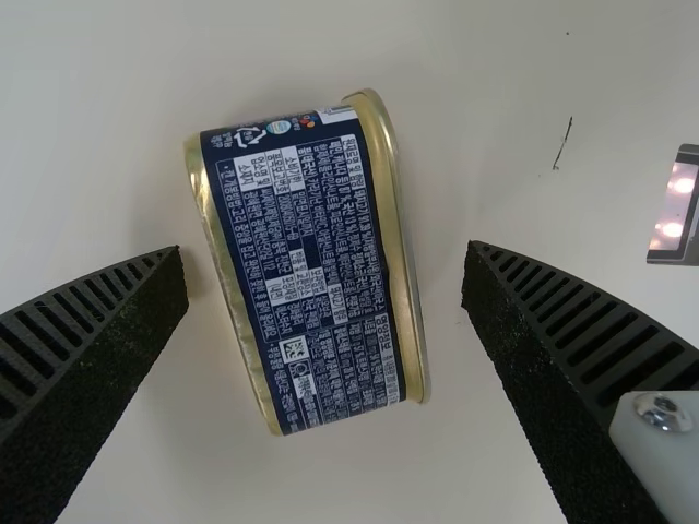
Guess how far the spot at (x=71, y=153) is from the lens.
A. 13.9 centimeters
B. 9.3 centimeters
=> A.
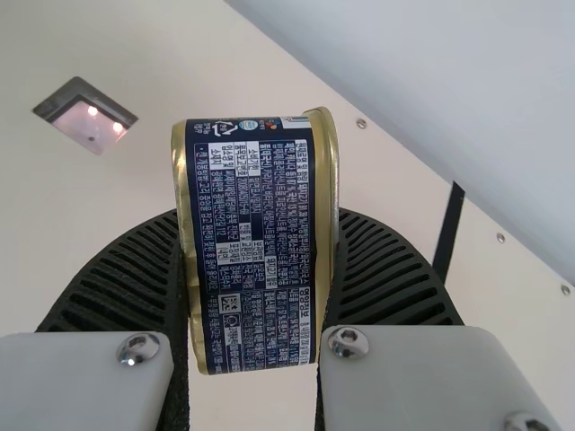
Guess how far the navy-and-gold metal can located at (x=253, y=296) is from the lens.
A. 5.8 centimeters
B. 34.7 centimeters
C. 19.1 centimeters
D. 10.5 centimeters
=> D.
